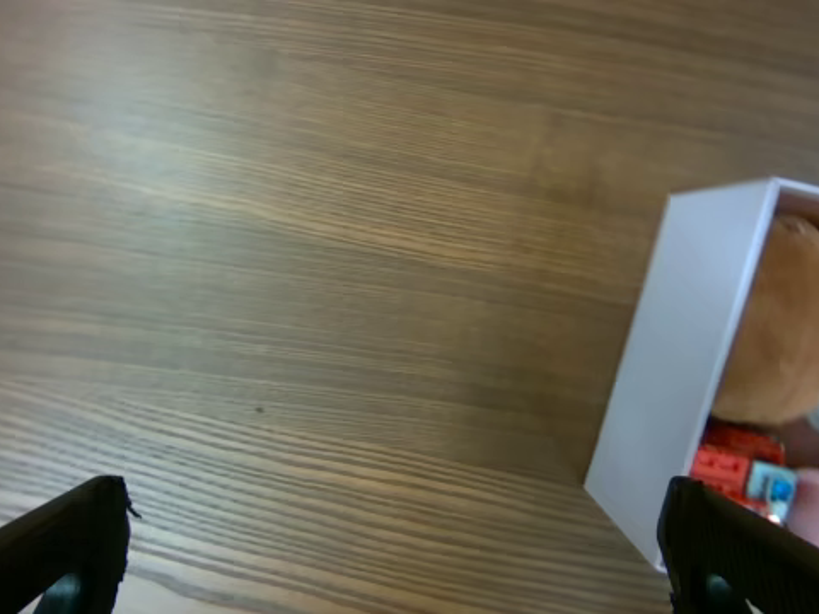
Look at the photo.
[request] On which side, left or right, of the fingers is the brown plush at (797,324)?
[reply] Right, no doubt.
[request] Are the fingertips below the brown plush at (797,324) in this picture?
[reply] Yes.
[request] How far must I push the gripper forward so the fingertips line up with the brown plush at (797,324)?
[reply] 15.8 cm forward.
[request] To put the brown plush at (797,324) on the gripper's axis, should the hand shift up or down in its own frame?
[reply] You'd move down.
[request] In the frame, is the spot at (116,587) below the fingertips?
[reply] Yes.
